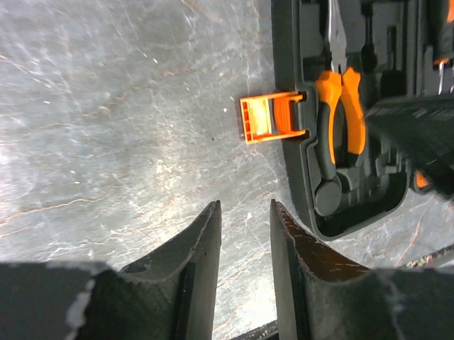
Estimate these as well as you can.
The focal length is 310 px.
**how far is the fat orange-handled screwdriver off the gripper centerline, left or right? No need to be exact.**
right 21 cm

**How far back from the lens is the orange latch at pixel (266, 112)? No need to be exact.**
25 cm

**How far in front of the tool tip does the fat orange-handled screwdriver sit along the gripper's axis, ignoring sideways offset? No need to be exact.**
24 cm

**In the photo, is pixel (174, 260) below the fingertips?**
yes

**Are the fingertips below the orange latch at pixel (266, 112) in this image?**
yes

